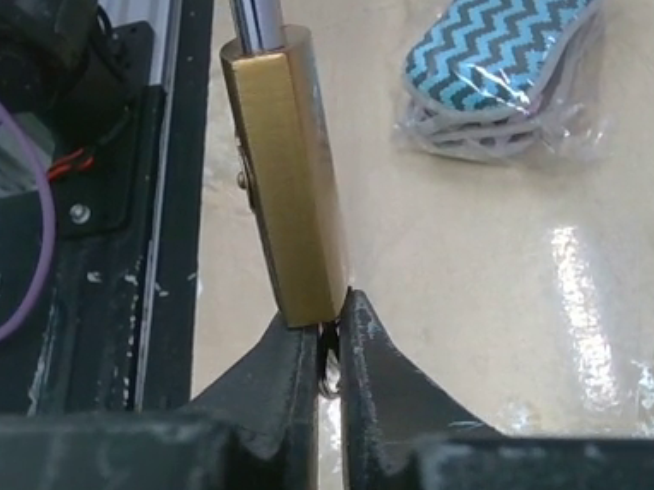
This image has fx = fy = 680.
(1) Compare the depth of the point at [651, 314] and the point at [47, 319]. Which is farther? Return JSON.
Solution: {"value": "point at [47, 319]"}
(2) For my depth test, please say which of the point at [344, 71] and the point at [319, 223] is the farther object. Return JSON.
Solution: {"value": "point at [344, 71]"}
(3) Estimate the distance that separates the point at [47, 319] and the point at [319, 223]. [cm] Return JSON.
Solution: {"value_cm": 39.2}
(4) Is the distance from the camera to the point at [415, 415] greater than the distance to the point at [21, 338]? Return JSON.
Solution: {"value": false}
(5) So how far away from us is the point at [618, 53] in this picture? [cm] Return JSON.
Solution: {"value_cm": 42.8}
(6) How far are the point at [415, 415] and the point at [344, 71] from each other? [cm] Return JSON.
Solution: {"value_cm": 43.4}
